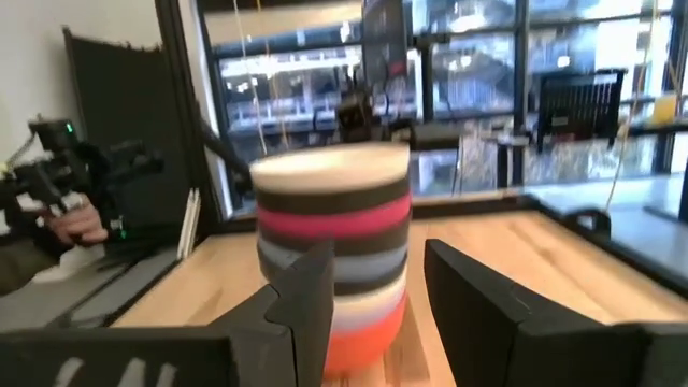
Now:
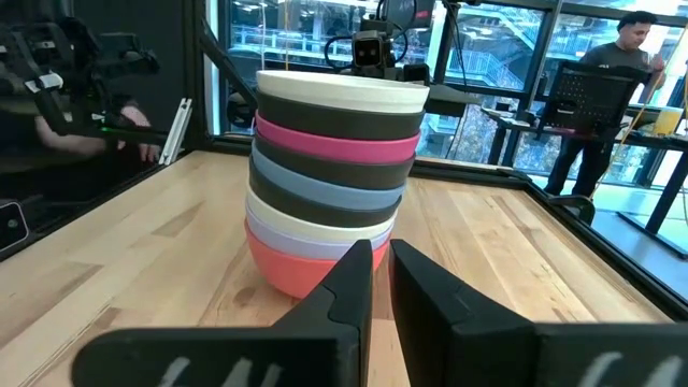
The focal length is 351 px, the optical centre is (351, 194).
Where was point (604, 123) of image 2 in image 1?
[601, 123]
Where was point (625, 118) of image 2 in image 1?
[621, 115]
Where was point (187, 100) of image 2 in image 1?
[195, 191]
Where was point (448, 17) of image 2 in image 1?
[424, 61]
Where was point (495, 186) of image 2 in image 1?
[506, 213]
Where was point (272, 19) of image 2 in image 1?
[264, 93]
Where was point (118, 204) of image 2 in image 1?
[144, 307]
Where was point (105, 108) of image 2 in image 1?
[121, 212]
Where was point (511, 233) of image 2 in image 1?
[530, 259]
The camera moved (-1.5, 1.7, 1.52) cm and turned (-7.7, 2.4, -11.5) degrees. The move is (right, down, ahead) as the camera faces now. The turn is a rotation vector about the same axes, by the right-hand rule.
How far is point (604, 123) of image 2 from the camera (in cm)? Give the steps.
Same point in image 1: (601, 123)
Lens distortion: small
Corrected for the turn = (601, 123) rotated by (7.7, -2.4, 11.5) degrees = (599, 126)
Shift in x = 599 - 604 = -5 px, too small to triangulate
Estimated depth ~ 219.8 cm
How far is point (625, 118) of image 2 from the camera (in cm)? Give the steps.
Same point in image 1: (621, 115)
Lens distortion: small
Corrected for the turn = (621, 115) rotated by (7.7, -2.4, 11.5) degrees = (621, 122)
Shift in x = 621 - 625 = -4 px, too small to triangulate
Estimated depth ~ 223.1 cm
